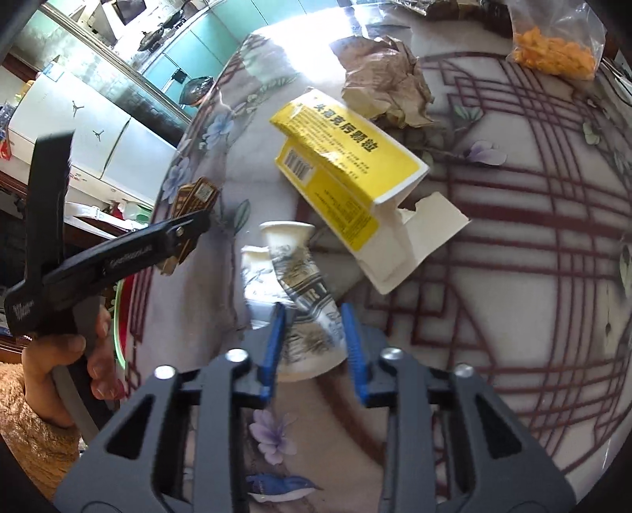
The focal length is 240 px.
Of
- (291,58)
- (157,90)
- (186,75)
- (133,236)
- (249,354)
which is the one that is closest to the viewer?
(249,354)

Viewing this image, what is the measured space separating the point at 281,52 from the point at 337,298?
359 millimetres

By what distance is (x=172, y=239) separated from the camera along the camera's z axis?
5.36 inches

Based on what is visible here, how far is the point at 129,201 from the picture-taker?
133.3 cm

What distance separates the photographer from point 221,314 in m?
0.19

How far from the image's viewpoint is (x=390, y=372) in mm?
71

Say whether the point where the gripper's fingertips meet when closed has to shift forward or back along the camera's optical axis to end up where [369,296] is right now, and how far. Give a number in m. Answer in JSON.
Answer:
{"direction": "forward", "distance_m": 0.019}

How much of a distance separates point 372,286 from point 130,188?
1.69 meters

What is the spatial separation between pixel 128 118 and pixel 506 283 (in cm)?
188.0

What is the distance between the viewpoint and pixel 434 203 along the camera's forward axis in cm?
14.2

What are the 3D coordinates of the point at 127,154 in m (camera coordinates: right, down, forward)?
(-1.213, -0.604, 1.143)

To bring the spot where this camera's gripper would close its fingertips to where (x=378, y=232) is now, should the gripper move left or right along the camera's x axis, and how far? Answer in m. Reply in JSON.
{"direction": "right", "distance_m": 0.037}

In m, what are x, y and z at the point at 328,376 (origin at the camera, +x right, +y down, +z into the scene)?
(0.009, 0.085, 0.143)

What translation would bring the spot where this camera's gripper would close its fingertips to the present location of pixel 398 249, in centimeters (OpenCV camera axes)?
(4.7, -3.6, 0.6)

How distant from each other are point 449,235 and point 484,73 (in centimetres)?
19.6

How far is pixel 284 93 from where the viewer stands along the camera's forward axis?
0.785 ft

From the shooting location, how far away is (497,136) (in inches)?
5.41

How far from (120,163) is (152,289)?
58.32 inches

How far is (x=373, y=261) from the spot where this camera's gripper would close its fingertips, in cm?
4.6

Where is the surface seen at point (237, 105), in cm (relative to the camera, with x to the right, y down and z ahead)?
(-10.2, -18.7, 26.9)

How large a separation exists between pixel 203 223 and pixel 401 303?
157 mm

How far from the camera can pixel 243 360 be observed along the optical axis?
0.240ft

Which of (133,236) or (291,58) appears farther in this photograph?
(291,58)

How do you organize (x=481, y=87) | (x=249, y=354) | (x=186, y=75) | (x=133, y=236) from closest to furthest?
(x=249, y=354), (x=133, y=236), (x=481, y=87), (x=186, y=75)

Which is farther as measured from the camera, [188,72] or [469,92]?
[188,72]

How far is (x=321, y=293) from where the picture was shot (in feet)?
0.42
